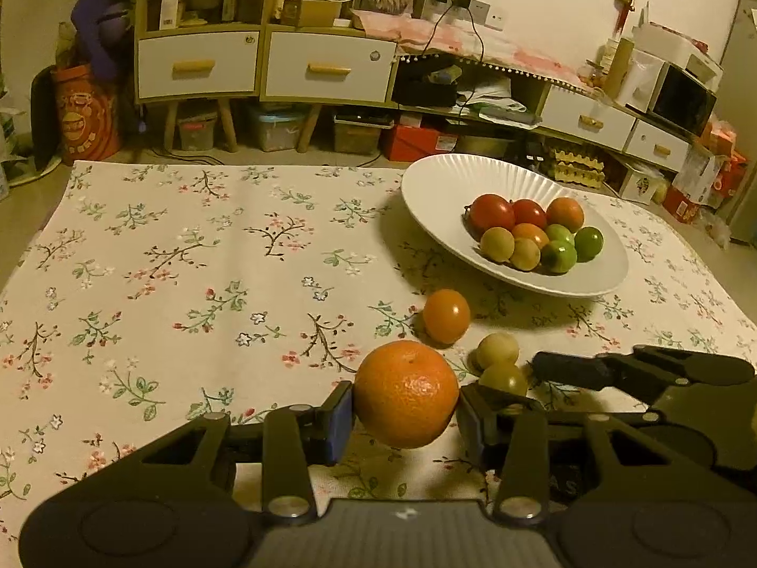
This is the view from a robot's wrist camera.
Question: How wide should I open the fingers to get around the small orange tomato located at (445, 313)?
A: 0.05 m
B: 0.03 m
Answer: B

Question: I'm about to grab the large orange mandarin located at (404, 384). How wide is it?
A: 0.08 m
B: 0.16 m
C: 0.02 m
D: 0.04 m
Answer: D

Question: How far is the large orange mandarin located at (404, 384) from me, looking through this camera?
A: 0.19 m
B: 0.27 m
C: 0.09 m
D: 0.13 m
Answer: D

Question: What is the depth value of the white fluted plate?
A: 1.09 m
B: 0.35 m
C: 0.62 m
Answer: B

